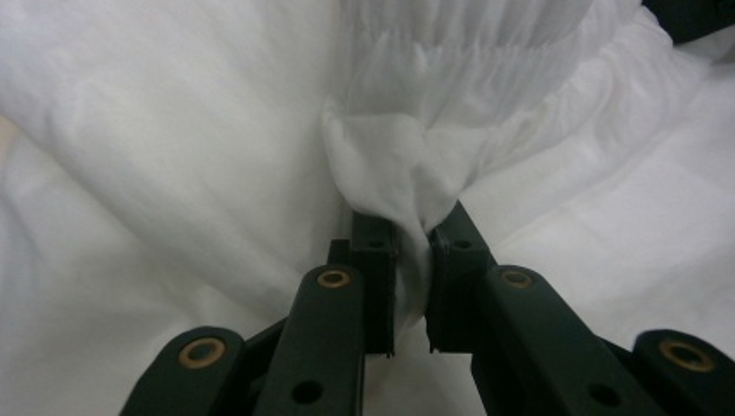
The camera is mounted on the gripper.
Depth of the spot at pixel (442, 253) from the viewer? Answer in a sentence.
The range from the camera to the spot at pixel (442, 253) is 7.9 cm.

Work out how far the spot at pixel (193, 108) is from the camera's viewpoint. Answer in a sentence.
Measured from the camera, the spot at pixel (193, 108) is 12.9 cm away.

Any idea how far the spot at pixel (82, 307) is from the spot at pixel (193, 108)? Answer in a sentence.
The straight-line distance between the spot at pixel (82, 307) and the spot at pixel (193, 108) is 7.1 cm.

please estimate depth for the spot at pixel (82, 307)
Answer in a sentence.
Relative to the camera, the spot at pixel (82, 307) sits at a depth of 10.9 cm.

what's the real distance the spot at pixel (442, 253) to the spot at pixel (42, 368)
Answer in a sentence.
The distance separating the spot at pixel (442, 253) and the spot at pixel (42, 368) is roughly 12.0 cm.

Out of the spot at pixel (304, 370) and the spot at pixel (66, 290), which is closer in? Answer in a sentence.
In the depth comparison of the spot at pixel (304, 370) and the spot at pixel (66, 290), the closer one is the spot at pixel (304, 370).

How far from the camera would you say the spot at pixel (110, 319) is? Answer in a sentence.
From the look of it, the spot at pixel (110, 319) is 9.8 cm from the camera.

